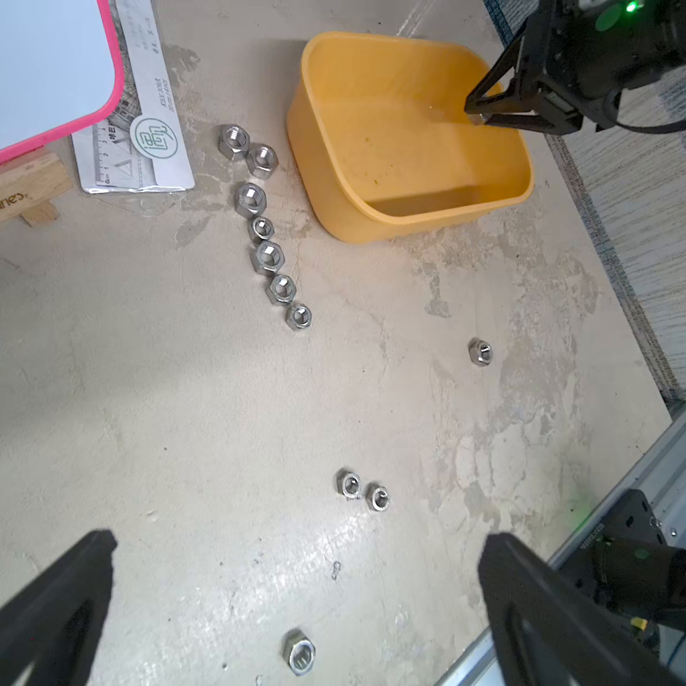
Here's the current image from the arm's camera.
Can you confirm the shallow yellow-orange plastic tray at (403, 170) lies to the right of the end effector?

Yes.

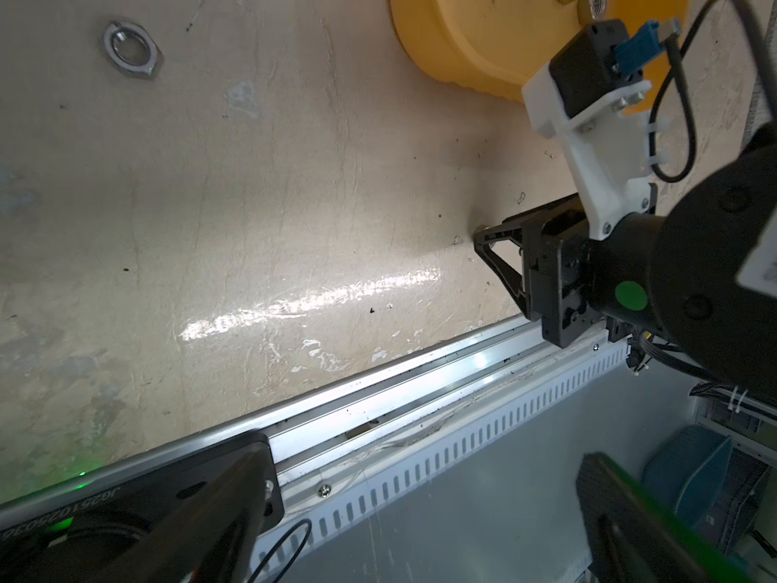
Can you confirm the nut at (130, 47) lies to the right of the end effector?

No.

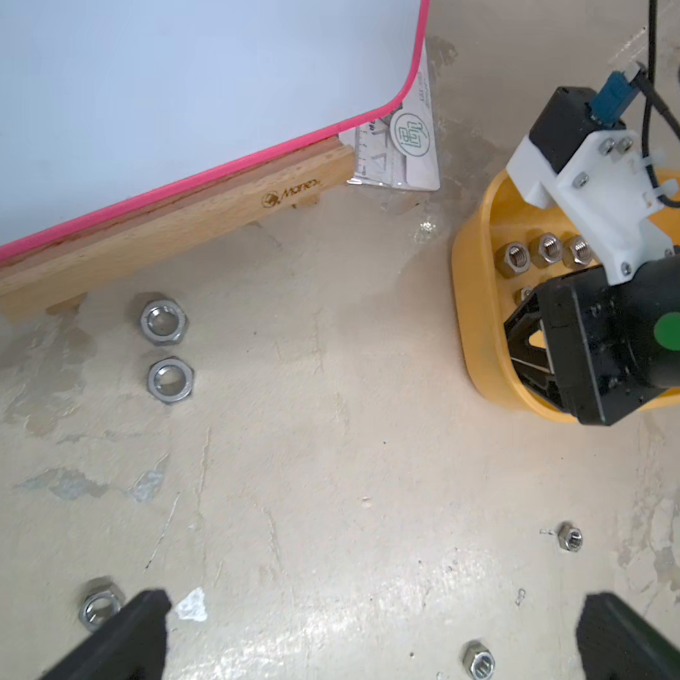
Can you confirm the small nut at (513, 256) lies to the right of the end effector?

Yes.

